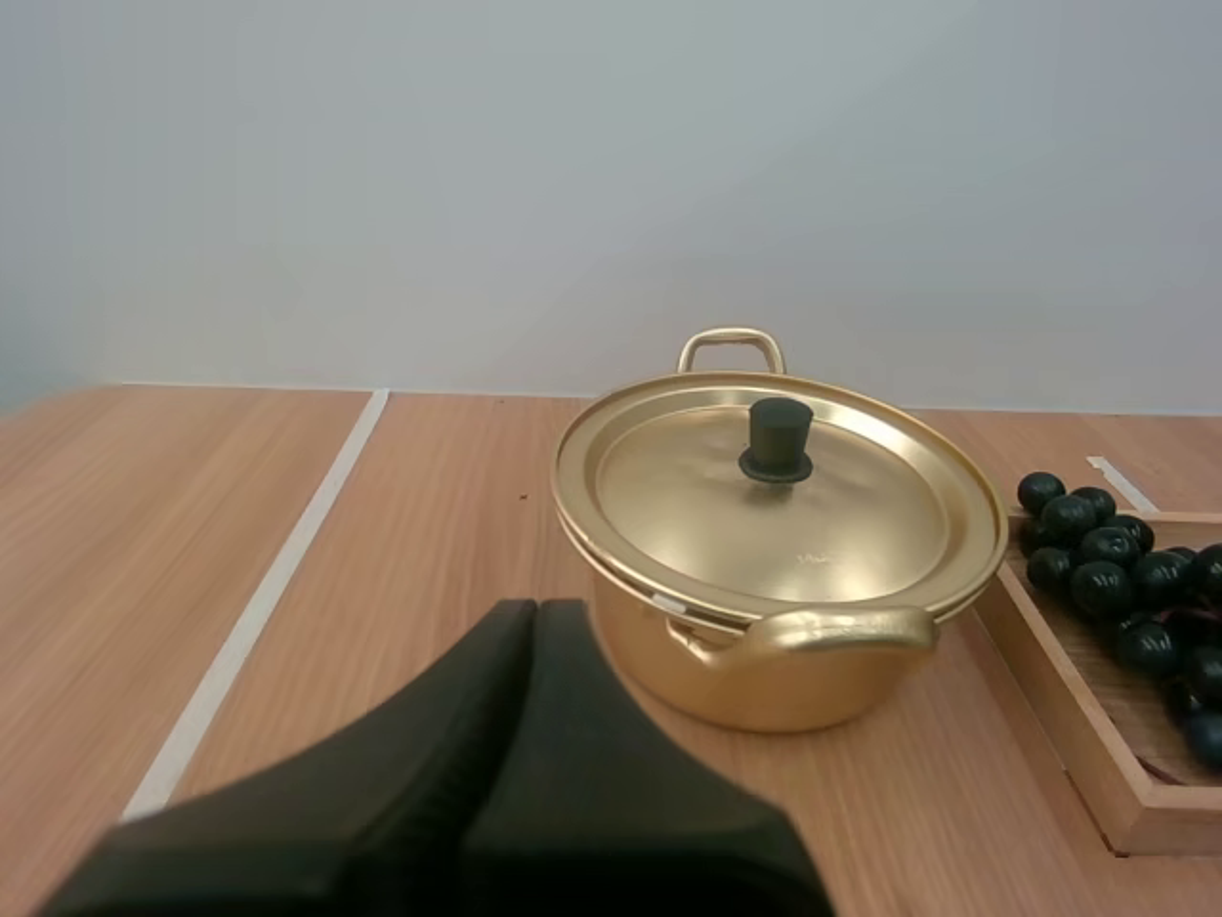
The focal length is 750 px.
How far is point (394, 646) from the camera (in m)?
0.302
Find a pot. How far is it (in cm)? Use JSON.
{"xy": [774, 560], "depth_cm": 24.6}
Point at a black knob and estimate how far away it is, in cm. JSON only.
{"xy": [778, 440], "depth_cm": 27.0}
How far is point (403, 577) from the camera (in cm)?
33.8
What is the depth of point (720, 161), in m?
0.418
